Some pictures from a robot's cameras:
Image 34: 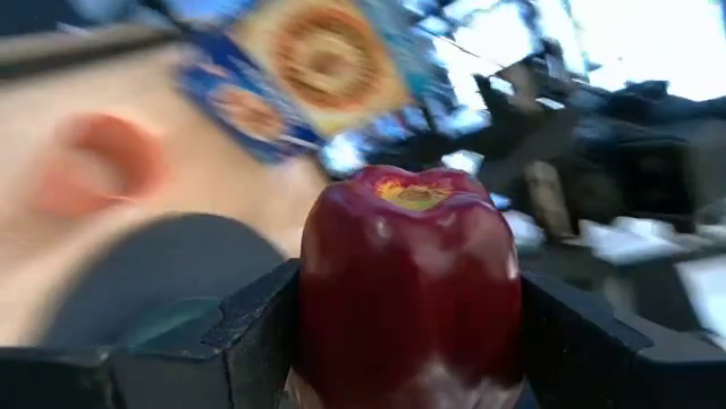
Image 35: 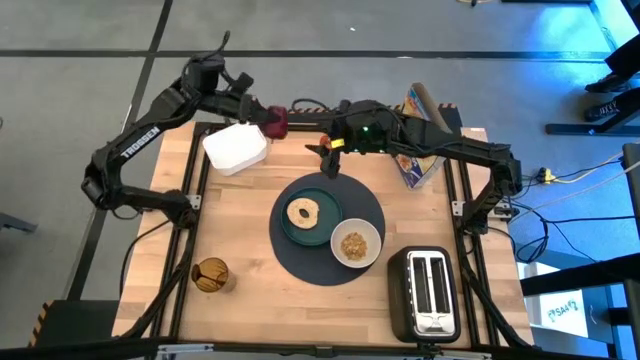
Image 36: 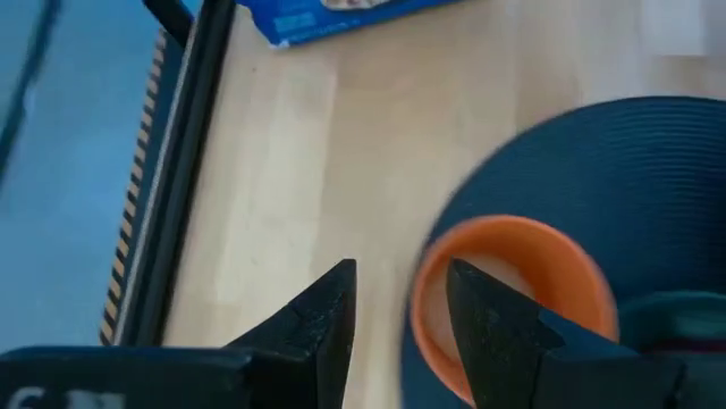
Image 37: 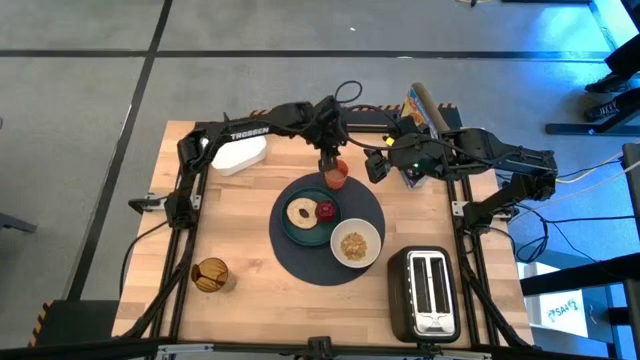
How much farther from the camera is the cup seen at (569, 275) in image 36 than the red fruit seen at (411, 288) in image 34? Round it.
0.11m

